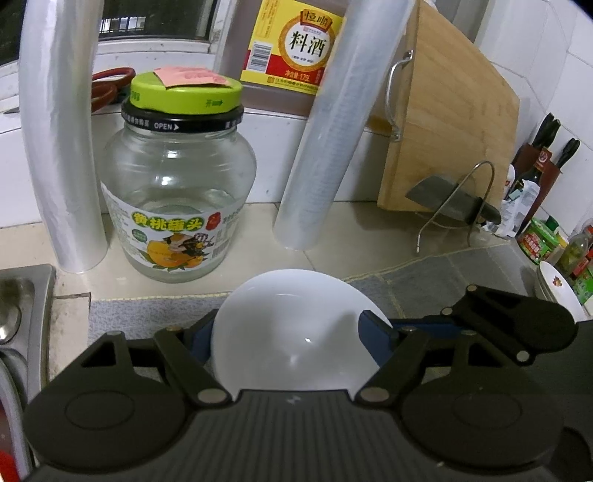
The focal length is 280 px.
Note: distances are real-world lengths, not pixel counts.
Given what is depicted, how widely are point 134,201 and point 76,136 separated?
0.218 ft

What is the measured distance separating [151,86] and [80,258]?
14.7 cm

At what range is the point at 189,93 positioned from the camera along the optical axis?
0.12 m

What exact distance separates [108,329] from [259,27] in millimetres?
278

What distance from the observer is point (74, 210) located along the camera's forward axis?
149 millimetres

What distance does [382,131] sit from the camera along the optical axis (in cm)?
31.4

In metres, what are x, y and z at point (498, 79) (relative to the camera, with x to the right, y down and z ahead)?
(0.327, -0.270, 0.288)

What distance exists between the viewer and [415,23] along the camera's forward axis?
19.6cm

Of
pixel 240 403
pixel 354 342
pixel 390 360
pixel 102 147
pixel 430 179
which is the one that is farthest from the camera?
pixel 430 179

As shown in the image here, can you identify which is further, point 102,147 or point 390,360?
point 102,147

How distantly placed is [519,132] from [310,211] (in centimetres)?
65.2

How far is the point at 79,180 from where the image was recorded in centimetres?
14.3

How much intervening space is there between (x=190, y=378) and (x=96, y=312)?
0.15 meters

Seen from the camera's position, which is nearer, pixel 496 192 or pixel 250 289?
pixel 250 289

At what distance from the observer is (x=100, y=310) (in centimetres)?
16.4

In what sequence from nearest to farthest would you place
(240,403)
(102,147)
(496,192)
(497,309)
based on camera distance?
(240,403), (497,309), (102,147), (496,192)

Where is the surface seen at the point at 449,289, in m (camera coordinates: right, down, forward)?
(0.191, 0.051, 0.301)

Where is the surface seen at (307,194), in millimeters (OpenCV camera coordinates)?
(11, -46, 238)

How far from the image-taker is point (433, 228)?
409mm

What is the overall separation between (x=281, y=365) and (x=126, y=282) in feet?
0.44

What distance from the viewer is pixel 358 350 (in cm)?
16.4

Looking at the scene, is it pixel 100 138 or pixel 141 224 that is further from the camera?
pixel 100 138

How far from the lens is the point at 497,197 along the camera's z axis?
41.4cm
